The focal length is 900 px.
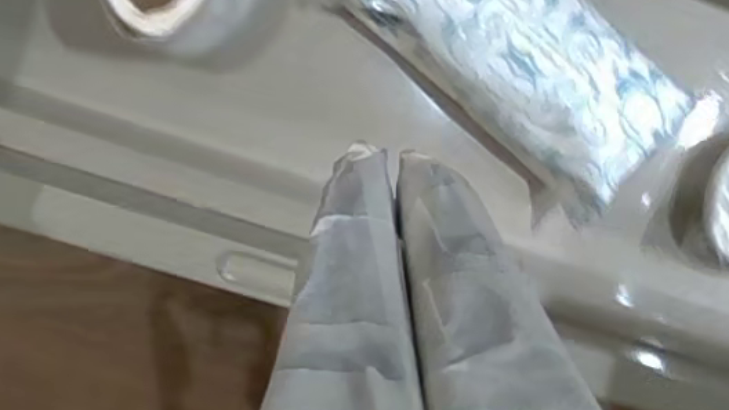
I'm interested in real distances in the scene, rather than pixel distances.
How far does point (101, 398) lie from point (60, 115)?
0.51 metres

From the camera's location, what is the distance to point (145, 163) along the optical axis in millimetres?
381

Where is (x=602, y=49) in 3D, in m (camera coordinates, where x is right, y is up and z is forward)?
(0.129, 0.085, 0.505)

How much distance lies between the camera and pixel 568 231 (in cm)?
57.4

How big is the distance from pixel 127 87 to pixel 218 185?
162 mm

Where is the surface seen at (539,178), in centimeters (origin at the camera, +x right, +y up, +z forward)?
(10.5, 1.6, 55.6)

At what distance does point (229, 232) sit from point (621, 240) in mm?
312

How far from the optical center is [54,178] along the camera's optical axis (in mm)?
353

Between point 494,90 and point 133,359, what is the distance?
1.918ft

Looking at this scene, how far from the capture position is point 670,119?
1.725 feet

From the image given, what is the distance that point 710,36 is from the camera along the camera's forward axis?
58.4cm

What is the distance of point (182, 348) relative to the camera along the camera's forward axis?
0.95 m

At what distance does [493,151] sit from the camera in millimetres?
558

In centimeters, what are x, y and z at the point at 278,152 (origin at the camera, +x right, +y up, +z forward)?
(-5.3, 3.1, 53.9)

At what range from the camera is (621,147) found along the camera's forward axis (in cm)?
51.5

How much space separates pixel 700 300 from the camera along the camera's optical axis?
0.60 m
